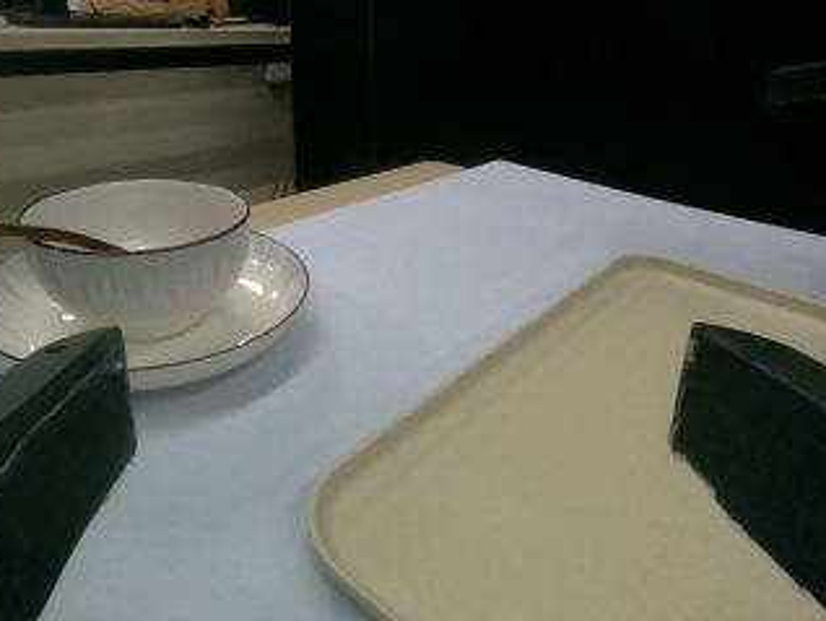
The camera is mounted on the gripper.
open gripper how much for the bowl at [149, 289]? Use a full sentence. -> From the image, the width of the bowl at [149, 289] is estimated at 0.099 m.
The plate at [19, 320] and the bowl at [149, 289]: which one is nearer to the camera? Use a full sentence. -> Between the bowl at [149, 289] and the plate at [19, 320], the nearer to the camera turns out to be the bowl.
